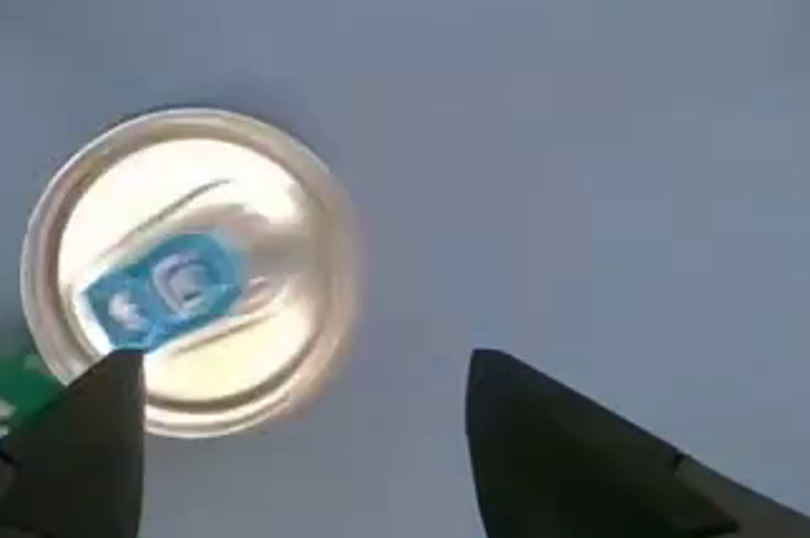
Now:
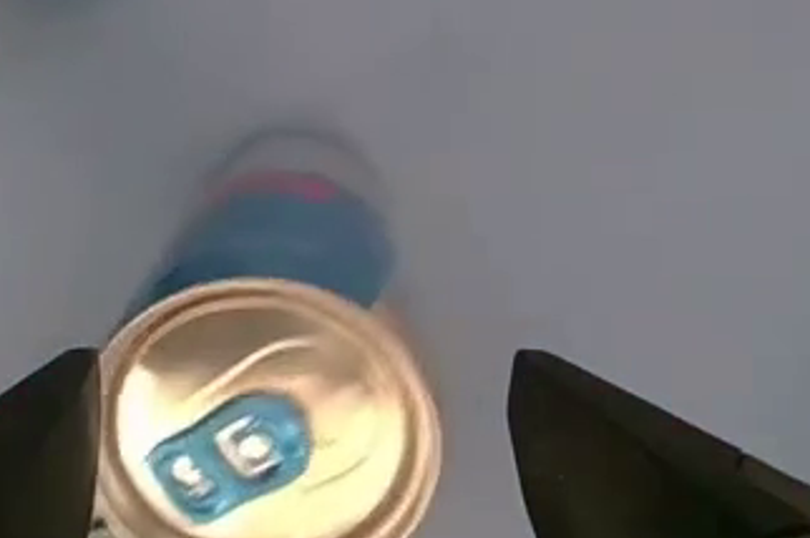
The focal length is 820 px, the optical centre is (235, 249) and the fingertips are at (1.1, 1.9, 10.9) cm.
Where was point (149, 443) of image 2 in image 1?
[90, 277]
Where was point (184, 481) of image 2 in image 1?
[118, 316]
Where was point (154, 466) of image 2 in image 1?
[92, 300]
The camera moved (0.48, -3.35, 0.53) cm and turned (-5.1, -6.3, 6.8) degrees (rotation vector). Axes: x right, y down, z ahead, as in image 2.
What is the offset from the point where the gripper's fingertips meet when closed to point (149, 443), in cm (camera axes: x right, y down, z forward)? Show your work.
Same point in image 1: (90, 277)
Lens distortion: small
Corrected for the turn = (90, 277) rotated by (5.1, 6.3, -6.8) degrees = (181, 216)
Shift in y = 216 − 443 = -227 px
Pixels from centre = 216 − 249 = -33 px
Depth = (focal length × move down − pixels from centre × move ahead) / shift = (820 × (-3.35) − (-33) × 0.53) / (-227) = (-2747 − (-17.49)) / (-227) = -2729.51 / (-227) = 12.0 cm
Right of the camera = (x − centre x) × depth / focal length = (149 − 235) × 12.0 / 820 = -1.3 cm
Down from the camera = (y − centre y) × depth / focal length = (443 − 249) × 12.0 / 820 = 2.8 cm
Offset = (right, down, depth) − fingertips = (-1.3, 2.8, 12.0) − (1.1, 1.9, 10.9) = (-2.4, 0.9, 1.1) cm
Would closing now pinch that exact spot? maybe
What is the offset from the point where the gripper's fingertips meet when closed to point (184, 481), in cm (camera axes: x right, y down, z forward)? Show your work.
Same point in image 1: (118, 316)
Lens distortion: small
Corrected for the turn = (118, 316) rotated by (5.1, 6.3, -6.8) degrees = (213, 251)
Shift in y = 251 − 481 = -230 px
Pixels from centre = 251 − 249 = 2 px
Depth = (focal length × move down − pixels from centre × move ahead) / shift = (820 × (-3.35) − 2 × 0.53) / (-230) = (-2747 − 1.06) / (-230) = -2748.06 / (-230) = 11.9 cm
Right of the camera = (x − centre x) × depth / focal length = (184 − 235) × 11.9 / 820 = -0.7 cm
Down from the camera = (y − centre y) × depth / focal length = (481 − 249) × 11.9 / 820 = 3.4 cm
Offset = (right, down, depth) − fingertips = (-0.7, 3.4, 11.9) − (1.1, 1.9, 10.9) = (-1.8, 1.5, 1.0) cm
Would closing now pinch that exact spot? no
